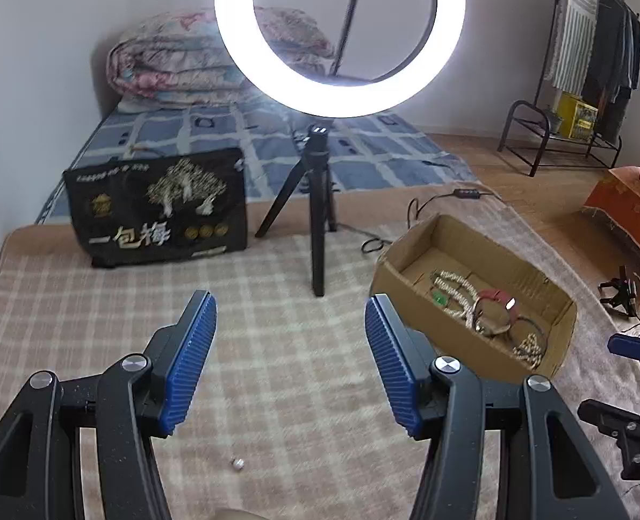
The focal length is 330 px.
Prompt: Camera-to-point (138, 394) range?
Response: About 6.6 centimeters from the camera.

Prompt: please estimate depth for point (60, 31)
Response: Approximately 44.5 centimeters.

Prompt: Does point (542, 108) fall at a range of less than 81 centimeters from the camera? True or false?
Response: false

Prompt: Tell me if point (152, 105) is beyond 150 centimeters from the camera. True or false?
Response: false

